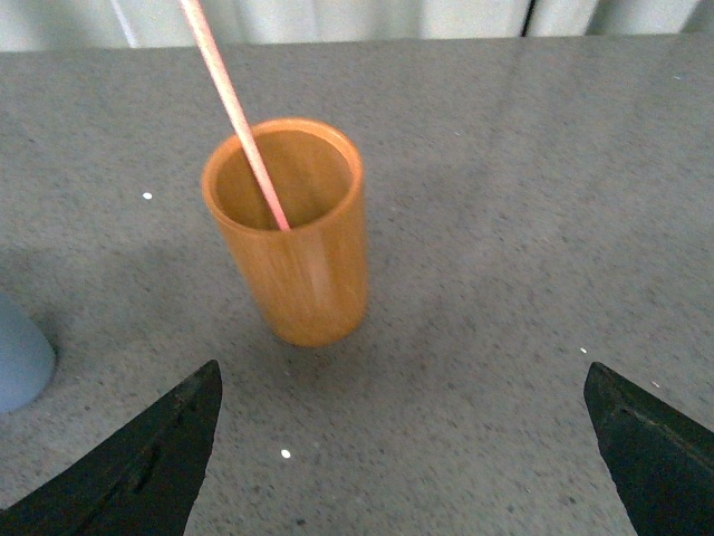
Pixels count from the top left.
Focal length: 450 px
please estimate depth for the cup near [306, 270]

21.6 centimeters

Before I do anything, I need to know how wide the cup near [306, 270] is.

7.0 centimeters

